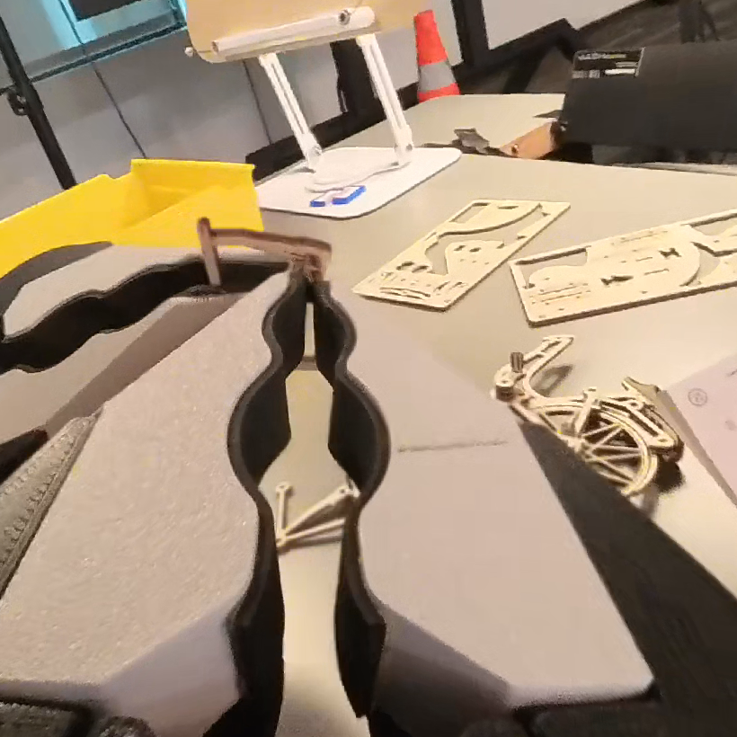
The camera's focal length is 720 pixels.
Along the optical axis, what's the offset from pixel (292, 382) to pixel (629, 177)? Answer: Roughly 137 mm.
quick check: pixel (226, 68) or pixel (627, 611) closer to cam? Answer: Pretty sure it's pixel (627, 611).
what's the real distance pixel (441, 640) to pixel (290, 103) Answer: About 808 mm.
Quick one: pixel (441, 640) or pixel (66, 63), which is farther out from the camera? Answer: Pixel (66, 63) is further away.
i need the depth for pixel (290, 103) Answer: Estimated at 802 mm.
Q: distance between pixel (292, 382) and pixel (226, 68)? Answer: Roughly 2940 mm.
